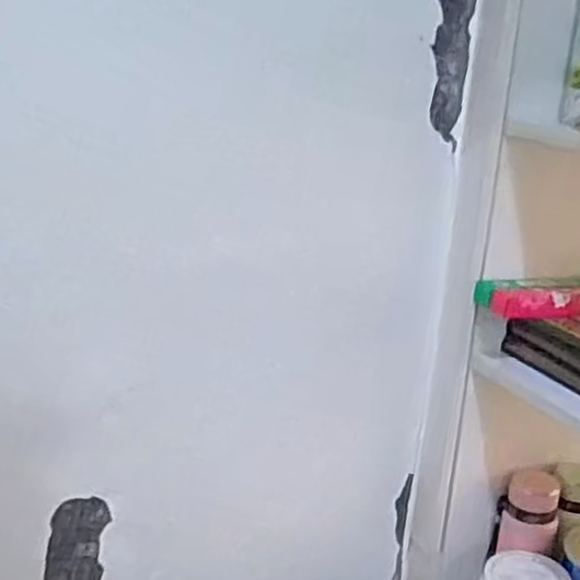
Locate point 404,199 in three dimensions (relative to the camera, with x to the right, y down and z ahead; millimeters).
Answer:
(142, -109, 985)

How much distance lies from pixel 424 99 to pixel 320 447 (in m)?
0.462

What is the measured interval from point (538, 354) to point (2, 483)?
62.4 cm

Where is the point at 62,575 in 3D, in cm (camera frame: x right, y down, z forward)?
(-25.3, 32.3, 92.1)

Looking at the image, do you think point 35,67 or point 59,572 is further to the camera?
point 59,572

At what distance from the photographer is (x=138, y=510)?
96.6 centimetres

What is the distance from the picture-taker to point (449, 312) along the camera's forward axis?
99.9cm

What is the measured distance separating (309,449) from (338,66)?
1.576 ft

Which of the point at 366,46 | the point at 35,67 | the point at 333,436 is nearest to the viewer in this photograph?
the point at 35,67

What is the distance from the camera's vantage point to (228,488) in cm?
102.6

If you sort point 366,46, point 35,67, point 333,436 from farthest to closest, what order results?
point 333,436 → point 366,46 → point 35,67

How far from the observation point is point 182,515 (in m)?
1.001

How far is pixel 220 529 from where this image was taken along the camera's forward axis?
1032mm

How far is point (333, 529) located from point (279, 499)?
0.093m

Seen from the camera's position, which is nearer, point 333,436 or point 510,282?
point 510,282

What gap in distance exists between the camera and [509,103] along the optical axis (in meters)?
0.901

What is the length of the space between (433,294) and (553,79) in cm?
29.5

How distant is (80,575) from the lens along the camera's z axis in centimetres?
92.8

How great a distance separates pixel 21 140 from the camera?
82.5cm

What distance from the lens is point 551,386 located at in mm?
957

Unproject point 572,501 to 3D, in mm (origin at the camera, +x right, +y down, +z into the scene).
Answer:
(410, 307, 1098)

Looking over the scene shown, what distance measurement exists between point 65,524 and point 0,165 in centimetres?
38.4
